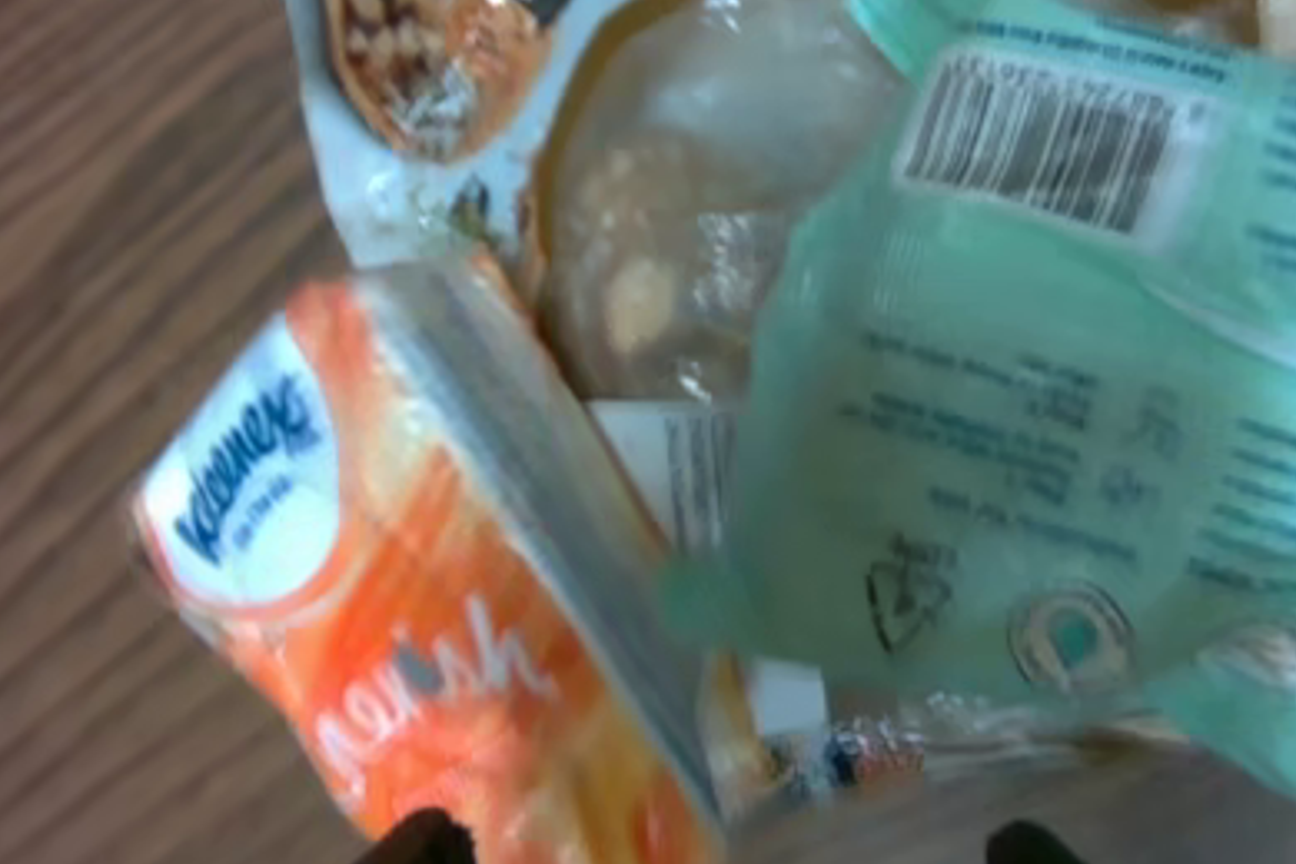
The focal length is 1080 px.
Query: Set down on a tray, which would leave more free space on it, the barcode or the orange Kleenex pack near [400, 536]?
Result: The barcode
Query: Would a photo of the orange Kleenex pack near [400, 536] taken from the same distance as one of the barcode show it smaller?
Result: No
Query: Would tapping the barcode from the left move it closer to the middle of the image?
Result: No
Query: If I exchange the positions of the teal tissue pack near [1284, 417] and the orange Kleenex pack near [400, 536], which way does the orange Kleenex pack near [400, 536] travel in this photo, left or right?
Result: Right
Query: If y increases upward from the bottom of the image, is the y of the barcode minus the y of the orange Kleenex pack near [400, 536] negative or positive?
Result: Positive
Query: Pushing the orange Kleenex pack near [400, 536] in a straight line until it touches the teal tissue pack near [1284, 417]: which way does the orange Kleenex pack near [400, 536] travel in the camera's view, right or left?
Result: Right
